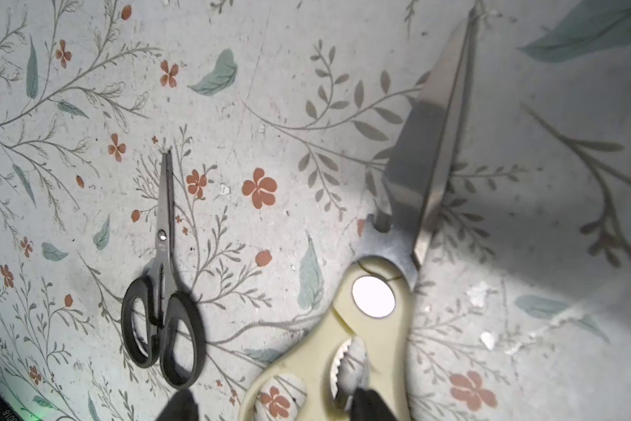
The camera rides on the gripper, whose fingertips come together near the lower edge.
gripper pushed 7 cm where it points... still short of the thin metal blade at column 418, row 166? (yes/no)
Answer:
No.
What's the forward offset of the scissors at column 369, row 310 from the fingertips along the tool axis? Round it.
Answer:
I'd say 4 cm.
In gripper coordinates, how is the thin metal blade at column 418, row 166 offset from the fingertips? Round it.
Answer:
Go 4 cm right, 4 cm up and 5 cm forward.
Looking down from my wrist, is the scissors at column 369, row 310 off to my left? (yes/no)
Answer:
No.
